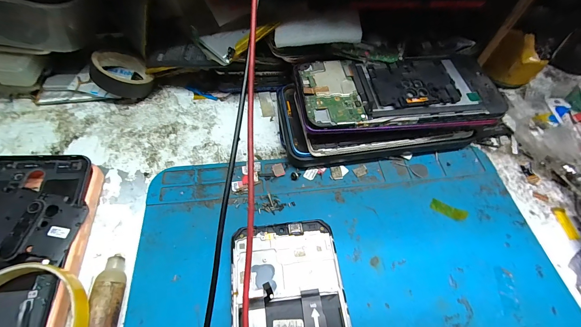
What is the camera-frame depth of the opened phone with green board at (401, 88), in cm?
22.1
